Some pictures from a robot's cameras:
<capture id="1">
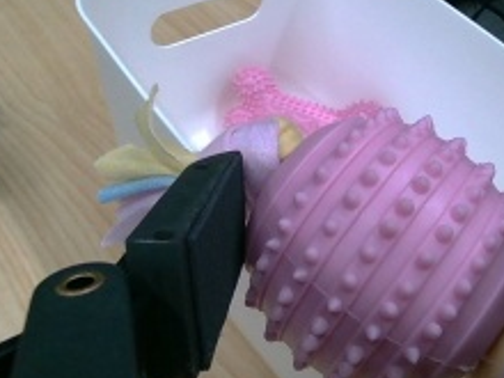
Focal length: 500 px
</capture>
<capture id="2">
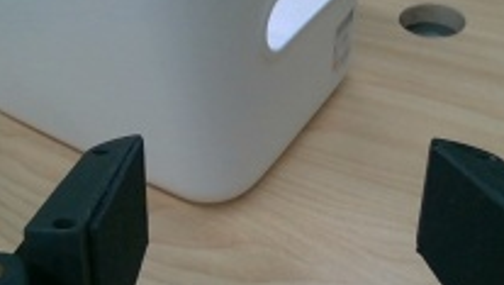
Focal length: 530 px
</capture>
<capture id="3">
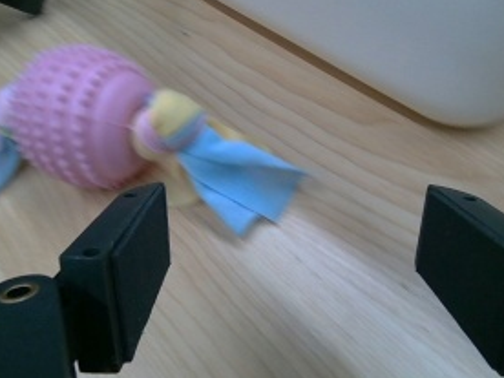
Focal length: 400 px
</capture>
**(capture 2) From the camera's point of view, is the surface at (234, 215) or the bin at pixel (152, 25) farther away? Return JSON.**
{"answer": "surface at (234, 215)"}

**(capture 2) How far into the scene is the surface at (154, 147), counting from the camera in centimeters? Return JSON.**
{"answer_cm": 27}

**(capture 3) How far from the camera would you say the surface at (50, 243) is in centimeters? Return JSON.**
{"answer_cm": 17}

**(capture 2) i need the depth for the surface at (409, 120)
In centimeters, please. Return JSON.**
{"answer_cm": 34}

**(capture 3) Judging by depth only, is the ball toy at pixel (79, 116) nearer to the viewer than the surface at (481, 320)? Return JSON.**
{"answer": false}

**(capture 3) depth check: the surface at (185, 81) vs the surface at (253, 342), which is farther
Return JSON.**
{"answer": "surface at (185, 81)"}

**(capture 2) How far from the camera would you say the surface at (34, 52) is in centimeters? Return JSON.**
{"answer_cm": 27}

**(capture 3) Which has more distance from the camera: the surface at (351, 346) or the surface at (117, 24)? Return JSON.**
{"answer": "surface at (117, 24)"}

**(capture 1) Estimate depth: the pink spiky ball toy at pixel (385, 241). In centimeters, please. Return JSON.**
{"answer_cm": 7}

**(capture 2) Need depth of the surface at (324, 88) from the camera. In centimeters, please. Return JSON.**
{"answer_cm": 33}

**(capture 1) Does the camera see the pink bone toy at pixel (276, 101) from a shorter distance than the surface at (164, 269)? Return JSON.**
{"answer": false}

